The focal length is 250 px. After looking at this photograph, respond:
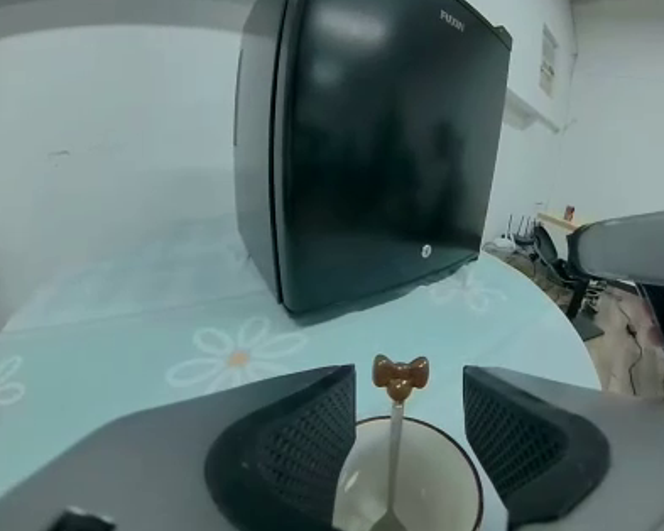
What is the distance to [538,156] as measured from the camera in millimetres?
1614

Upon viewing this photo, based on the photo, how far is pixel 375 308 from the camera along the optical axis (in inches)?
14.62

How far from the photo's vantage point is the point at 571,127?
4.977 ft

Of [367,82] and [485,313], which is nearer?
[367,82]

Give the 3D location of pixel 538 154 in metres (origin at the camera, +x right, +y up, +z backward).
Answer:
(1.750, 0.974, -1.603)

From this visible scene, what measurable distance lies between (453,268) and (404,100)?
0.32 metres

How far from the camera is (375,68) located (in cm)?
22.8

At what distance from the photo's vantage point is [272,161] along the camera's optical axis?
0.26 m

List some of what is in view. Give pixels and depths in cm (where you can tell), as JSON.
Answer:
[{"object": "spoon", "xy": [396, 457]}, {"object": "white cup", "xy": [438, 496]}, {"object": "large black box", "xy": [370, 127], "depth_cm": 25.7}]

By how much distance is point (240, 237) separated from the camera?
2.081 feet

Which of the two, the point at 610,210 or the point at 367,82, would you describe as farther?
the point at 610,210

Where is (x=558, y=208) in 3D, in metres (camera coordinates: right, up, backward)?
(2.254, 0.550, -1.864)

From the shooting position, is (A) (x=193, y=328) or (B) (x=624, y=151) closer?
(A) (x=193, y=328)

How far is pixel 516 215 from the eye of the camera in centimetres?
179.1

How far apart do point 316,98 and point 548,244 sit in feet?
8.70

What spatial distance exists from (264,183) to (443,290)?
31.7 cm

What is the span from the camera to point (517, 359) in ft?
0.83

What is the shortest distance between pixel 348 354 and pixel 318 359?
3.5cm
